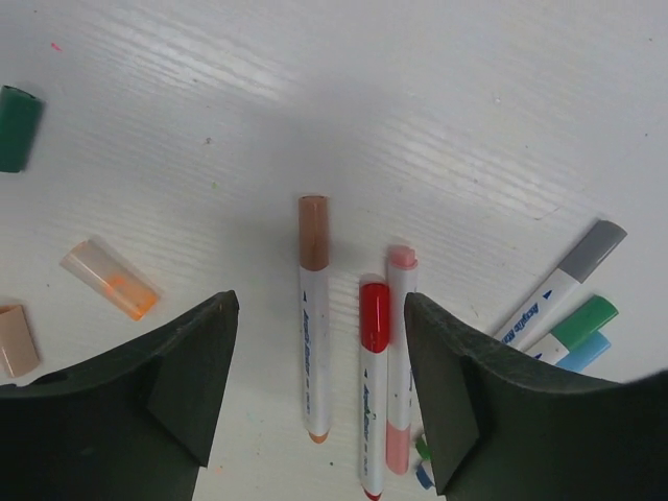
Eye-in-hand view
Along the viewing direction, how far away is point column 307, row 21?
About 15.4 centimetres
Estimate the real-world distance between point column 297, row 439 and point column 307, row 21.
About 19.4 centimetres
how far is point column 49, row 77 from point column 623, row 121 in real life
About 23.4 centimetres
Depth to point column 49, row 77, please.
About 15.1 centimetres
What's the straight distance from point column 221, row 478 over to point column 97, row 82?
About 19.6 centimetres
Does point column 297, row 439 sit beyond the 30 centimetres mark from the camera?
No
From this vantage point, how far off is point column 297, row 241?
About 17.9 centimetres
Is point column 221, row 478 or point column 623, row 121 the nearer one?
Point column 623, row 121
